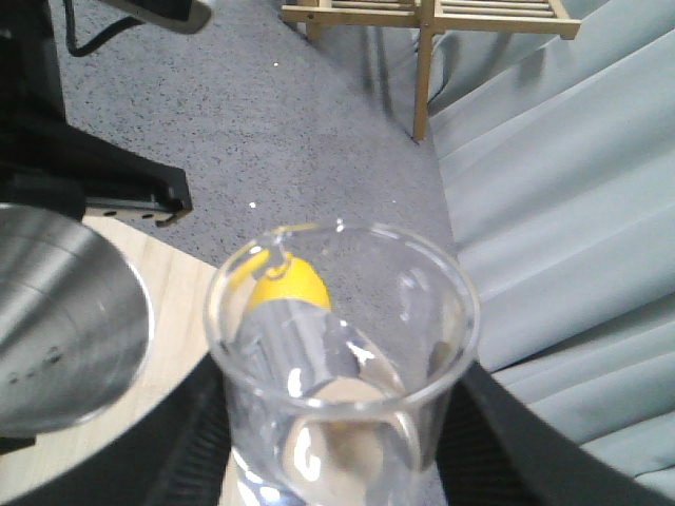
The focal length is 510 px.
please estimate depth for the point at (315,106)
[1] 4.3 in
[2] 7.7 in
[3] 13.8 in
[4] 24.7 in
4
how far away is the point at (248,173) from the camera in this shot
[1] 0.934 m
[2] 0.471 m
2
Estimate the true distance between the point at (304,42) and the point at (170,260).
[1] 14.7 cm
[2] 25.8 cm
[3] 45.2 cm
3
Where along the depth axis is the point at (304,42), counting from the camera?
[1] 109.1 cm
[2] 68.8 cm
2
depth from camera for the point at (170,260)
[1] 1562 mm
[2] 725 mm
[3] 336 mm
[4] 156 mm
3
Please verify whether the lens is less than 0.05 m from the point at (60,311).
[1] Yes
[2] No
2
